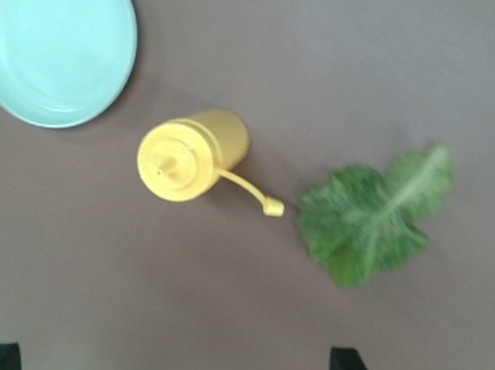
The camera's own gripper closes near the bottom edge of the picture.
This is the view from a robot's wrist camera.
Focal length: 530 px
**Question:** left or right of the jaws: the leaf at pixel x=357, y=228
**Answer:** Should be right.

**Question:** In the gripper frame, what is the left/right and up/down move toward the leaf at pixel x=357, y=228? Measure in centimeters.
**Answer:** You'd move 15.6 centimeters right and 4.0 centimeters down.

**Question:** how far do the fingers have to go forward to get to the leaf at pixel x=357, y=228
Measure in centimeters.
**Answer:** Roughly 35.3 centimeters.

